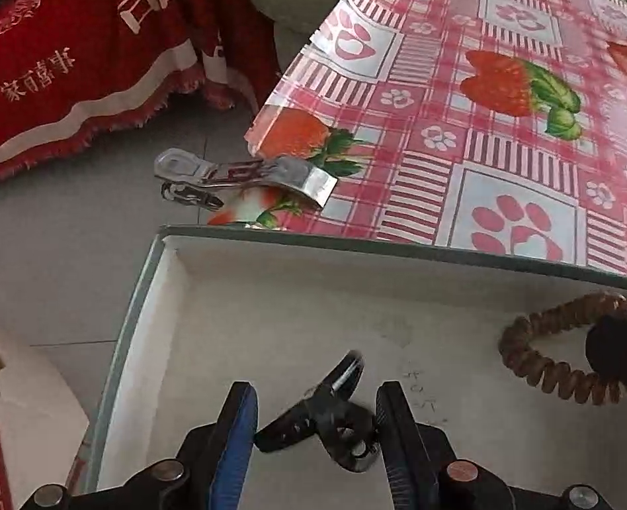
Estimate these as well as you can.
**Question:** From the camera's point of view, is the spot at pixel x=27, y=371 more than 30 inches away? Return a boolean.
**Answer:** false

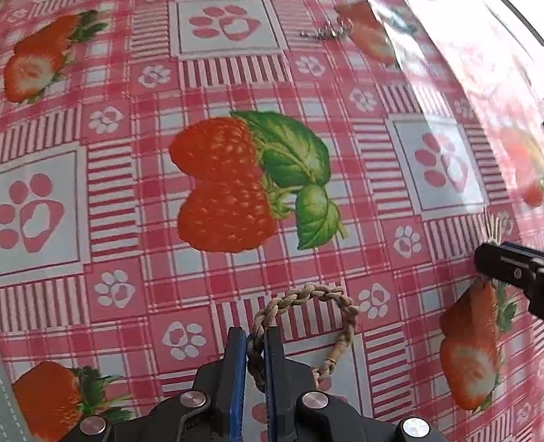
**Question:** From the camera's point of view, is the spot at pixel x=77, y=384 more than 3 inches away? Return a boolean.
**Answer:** true

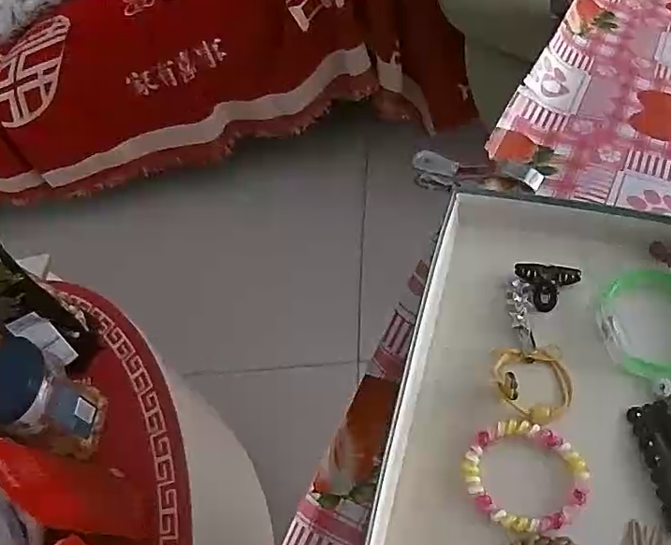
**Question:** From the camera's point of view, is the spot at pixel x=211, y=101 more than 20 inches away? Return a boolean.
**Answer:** true

